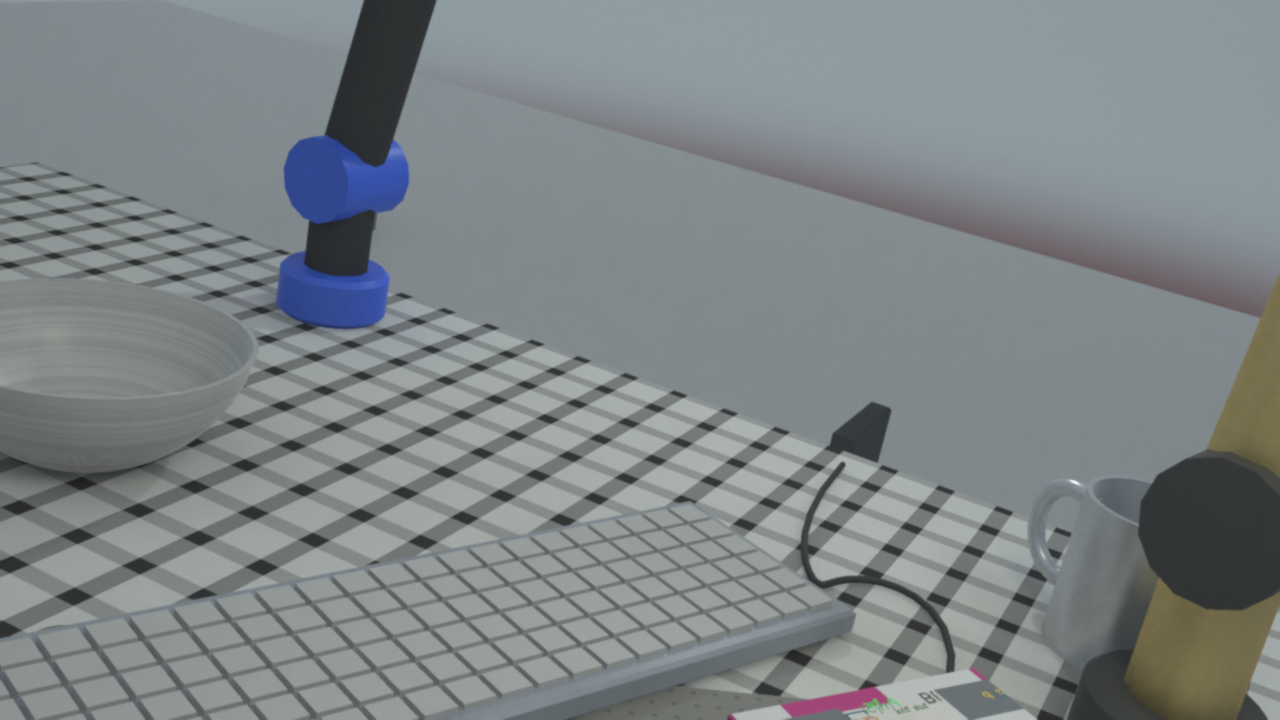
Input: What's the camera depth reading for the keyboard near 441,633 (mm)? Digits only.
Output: 646
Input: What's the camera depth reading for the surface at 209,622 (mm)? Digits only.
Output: 620
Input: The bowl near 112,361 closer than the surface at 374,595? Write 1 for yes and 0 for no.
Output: 0
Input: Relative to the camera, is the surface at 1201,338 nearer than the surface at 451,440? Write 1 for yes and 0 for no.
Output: 0
